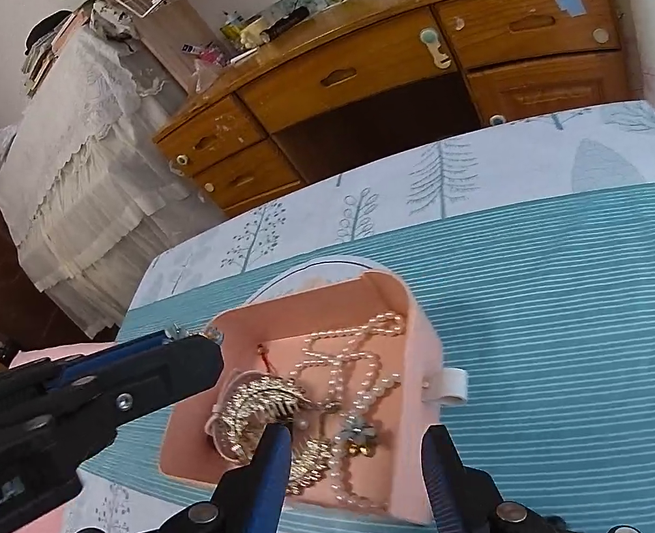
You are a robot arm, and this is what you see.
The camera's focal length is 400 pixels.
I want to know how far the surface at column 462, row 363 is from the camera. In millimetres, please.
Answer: 207 mm
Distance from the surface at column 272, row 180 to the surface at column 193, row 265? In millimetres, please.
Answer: 665 mm
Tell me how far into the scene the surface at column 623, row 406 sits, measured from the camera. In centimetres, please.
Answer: 14.2 cm
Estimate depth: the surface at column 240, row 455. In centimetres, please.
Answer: 21.0 cm
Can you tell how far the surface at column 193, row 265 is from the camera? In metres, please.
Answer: 0.475 m
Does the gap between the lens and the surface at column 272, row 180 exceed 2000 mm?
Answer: no
